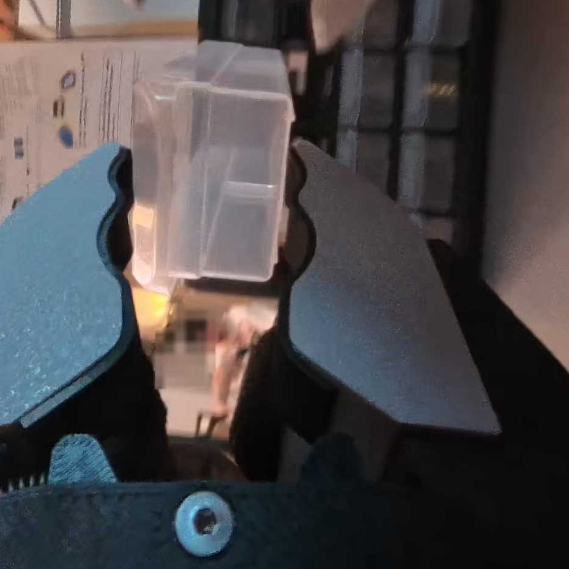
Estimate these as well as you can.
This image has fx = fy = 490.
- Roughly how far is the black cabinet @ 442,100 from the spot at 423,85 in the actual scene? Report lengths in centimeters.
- 2.1 cm.
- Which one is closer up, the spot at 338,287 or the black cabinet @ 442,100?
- The spot at 338,287.
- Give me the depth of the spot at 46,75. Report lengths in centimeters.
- 56.8 cm.
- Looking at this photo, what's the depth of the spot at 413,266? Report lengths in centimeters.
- 9.2 cm.
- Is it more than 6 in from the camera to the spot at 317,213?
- No.
